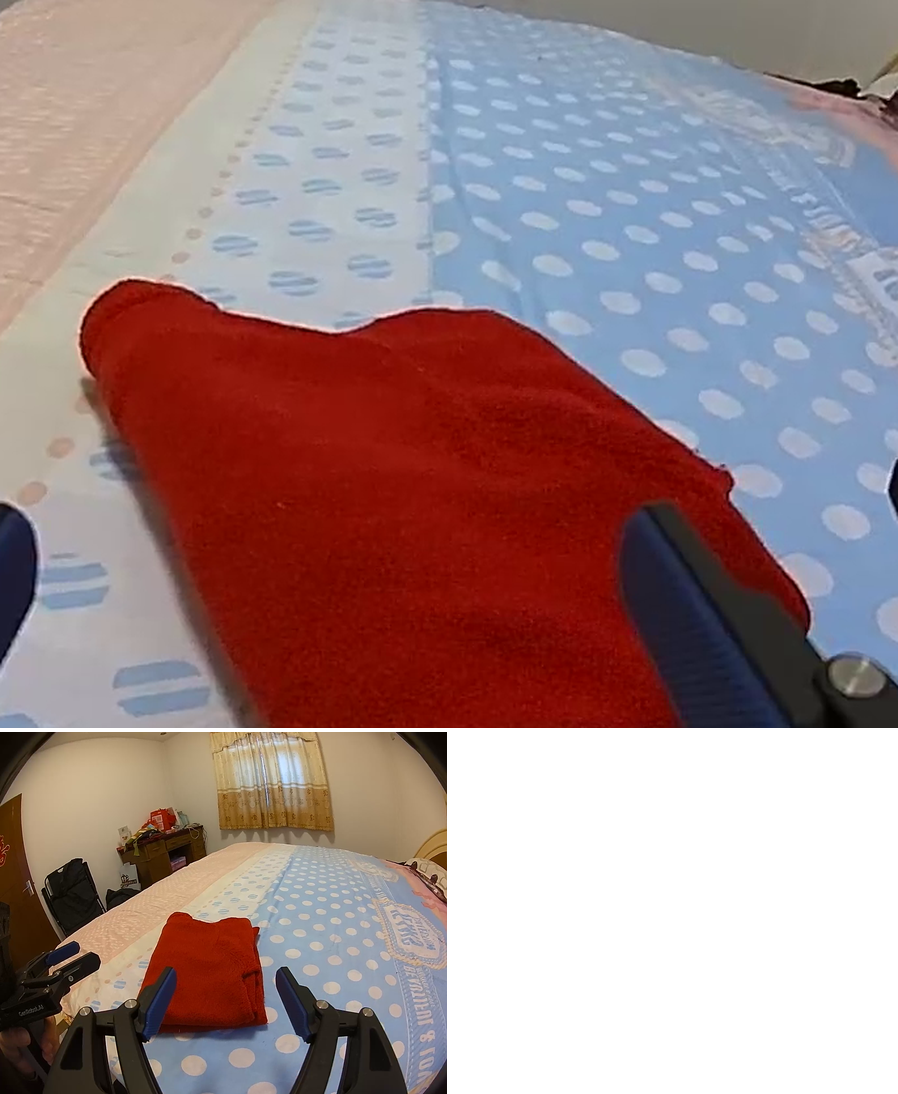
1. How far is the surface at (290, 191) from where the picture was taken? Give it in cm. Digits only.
45.5
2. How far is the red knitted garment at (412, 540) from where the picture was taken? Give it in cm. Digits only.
19.5
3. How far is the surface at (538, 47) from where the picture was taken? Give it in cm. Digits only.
97.8
